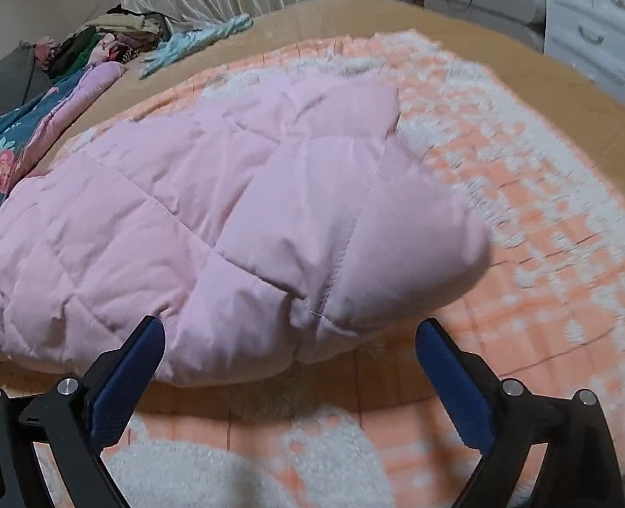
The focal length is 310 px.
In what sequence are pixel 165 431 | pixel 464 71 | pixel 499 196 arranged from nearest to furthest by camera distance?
pixel 165 431 → pixel 499 196 → pixel 464 71

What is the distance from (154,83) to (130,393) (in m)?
0.985

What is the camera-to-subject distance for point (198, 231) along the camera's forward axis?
0.520 ft

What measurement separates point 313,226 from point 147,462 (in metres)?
0.195

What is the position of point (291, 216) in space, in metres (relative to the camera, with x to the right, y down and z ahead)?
(-0.008, -0.015, 0.123)

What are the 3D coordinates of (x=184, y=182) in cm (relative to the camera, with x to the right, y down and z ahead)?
(-7.8, -4.3, 17.6)

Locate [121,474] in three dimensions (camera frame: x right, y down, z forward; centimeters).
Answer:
(-13.3, 16.5, 15.1)

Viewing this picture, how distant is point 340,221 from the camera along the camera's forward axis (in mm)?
114

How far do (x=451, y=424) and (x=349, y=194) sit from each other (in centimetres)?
13.7

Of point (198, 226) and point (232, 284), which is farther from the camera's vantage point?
point (198, 226)

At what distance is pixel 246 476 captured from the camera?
0.146 metres

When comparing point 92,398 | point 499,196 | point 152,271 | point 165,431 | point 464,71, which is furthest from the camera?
point 464,71

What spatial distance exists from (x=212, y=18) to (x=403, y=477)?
2947 millimetres

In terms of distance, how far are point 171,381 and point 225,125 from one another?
17.1 centimetres

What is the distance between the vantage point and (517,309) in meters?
0.171

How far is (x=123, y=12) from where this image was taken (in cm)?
165.0

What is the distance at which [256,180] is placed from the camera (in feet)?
0.495

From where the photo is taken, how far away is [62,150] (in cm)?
62.6

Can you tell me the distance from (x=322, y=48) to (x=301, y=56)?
0.049 meters

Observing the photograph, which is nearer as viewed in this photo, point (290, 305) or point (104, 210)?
point (290, 305)

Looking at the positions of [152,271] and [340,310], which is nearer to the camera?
[340,310]

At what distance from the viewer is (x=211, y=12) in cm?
194.4

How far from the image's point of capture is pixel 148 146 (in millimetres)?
205
